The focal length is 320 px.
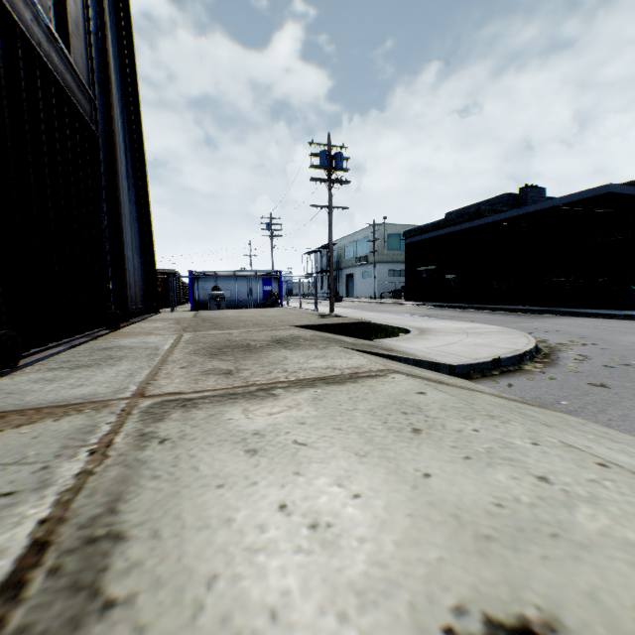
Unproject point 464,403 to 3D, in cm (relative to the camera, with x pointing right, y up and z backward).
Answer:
(103, -60, -221)

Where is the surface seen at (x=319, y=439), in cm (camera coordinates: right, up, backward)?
(1, -66, -173)

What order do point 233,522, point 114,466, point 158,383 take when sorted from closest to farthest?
point 233,522, point 114,466, point 158,383

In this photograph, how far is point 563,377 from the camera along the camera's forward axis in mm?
5184

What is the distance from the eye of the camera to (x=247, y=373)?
3.16m

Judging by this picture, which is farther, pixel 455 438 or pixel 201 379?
pixel 201 379

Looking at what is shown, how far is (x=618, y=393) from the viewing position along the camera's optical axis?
4375 mm

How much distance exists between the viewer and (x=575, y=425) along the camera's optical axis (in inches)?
107

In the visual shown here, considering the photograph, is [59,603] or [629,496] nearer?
[59,603]

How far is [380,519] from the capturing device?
1.11m

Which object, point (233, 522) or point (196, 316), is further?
point (196, 316)

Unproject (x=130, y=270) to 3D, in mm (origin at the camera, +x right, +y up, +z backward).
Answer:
(-6066, 1528, -10297)

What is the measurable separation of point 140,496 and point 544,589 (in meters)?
1.38

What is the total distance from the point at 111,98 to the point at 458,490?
11.4m

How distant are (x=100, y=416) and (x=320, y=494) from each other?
171 cm

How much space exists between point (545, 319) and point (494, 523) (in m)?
15.8

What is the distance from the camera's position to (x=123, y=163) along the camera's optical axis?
10.1 metres

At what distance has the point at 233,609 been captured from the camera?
0.81 m

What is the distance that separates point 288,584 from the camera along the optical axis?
87 cm

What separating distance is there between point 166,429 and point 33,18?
653 centimetres

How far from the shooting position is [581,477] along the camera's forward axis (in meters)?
1.33

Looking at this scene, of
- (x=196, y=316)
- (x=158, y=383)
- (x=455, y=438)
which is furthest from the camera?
(x=196, y=316)

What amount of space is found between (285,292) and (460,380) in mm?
70584
